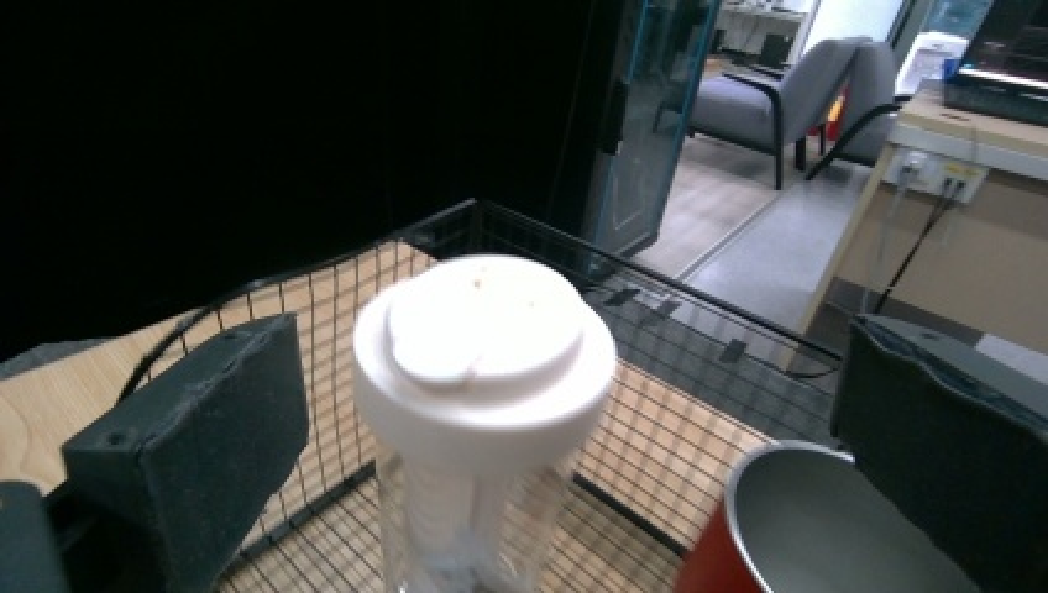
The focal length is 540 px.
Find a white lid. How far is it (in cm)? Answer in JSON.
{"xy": [485, 347], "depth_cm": 14.9}
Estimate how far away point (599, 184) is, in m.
1.445
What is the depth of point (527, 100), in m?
1.330
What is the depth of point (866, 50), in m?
2.937
